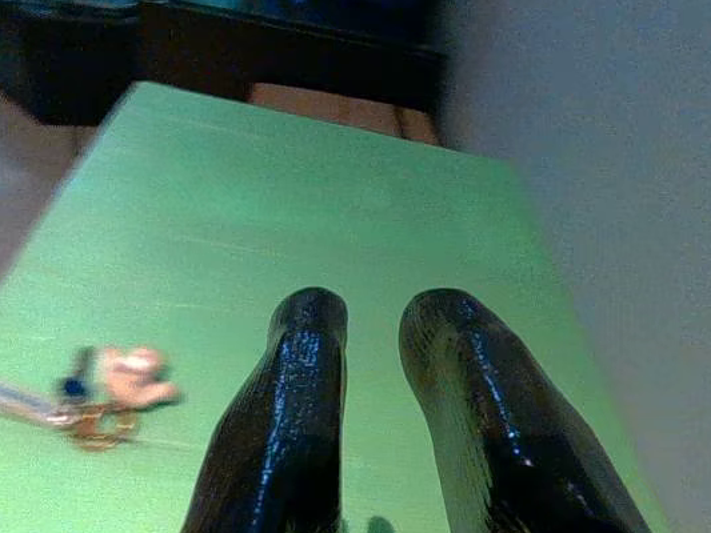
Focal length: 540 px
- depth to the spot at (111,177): 44 cm
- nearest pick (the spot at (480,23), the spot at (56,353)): the spot at (56,353)
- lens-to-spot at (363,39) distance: 89 cm
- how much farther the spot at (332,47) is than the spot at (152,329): 55 cm
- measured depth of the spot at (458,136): 82 cm
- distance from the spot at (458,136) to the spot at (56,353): 66 cm
